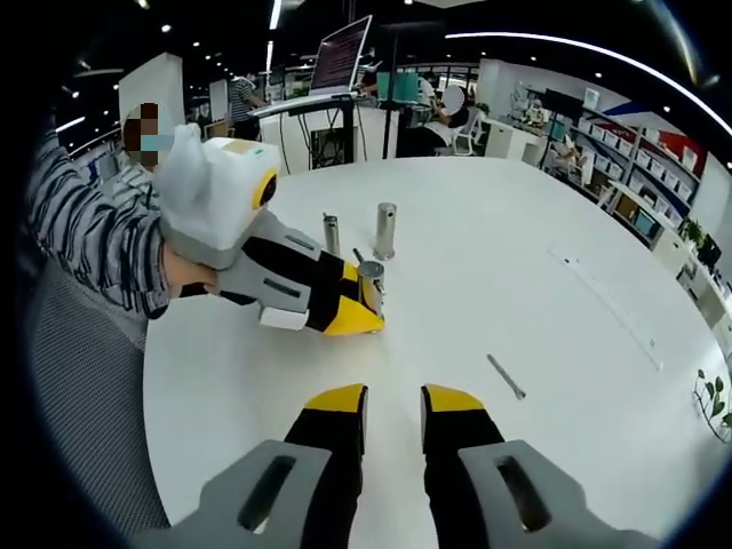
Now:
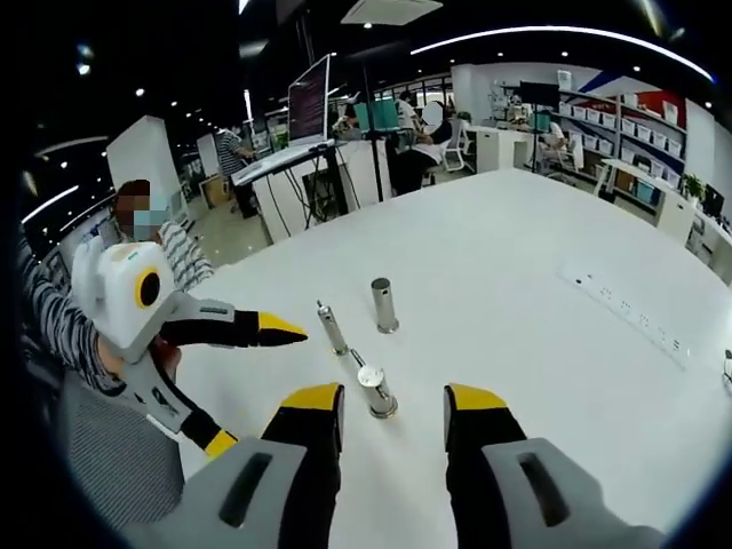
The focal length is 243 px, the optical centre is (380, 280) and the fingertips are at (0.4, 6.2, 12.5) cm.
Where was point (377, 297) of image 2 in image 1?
[380, 223]
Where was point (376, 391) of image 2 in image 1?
[373, 283]
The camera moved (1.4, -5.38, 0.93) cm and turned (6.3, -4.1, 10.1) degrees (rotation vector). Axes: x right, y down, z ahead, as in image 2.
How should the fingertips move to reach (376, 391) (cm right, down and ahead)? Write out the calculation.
In image 1: (373, 283)
Lens distortion: too large to triangulate
Depth ≈ 16.0 cm
Right of the camera ≈ -0.2 cm
Down from the camera ≈ 7.9 cm
Offset = (right, down, depth) − fingertips = (-0.2, 7.9, 16.0) − (0.4, 6.2, 12.5) = (-0.6, 1.7, 3.5) cm
Between the fingers? no
